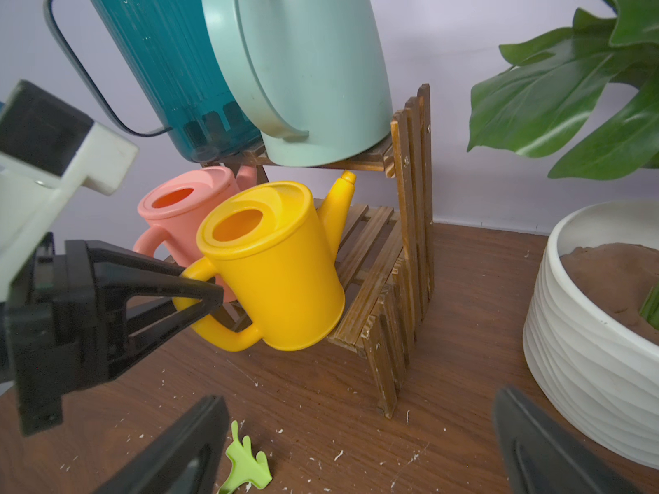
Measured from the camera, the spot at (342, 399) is 37.3 cm away.
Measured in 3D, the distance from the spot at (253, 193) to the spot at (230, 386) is 32.2 cm.
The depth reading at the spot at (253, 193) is 24.7 cm.
